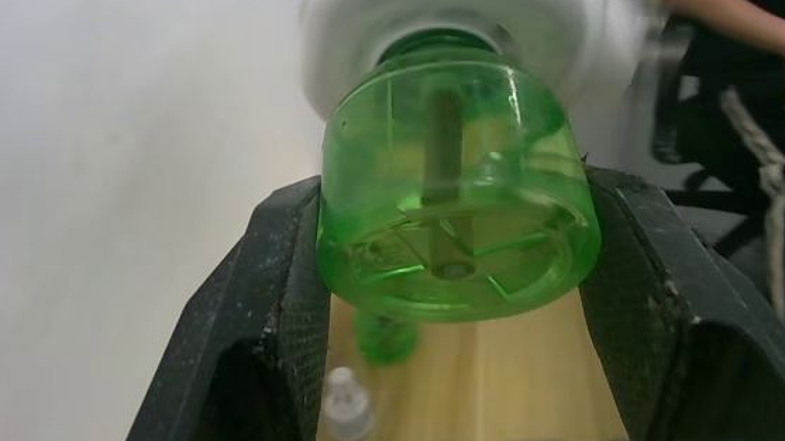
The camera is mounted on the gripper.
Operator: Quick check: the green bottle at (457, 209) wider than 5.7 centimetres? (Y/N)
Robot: N
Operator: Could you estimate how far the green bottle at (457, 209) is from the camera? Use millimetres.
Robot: Depth: 71 millimetres.
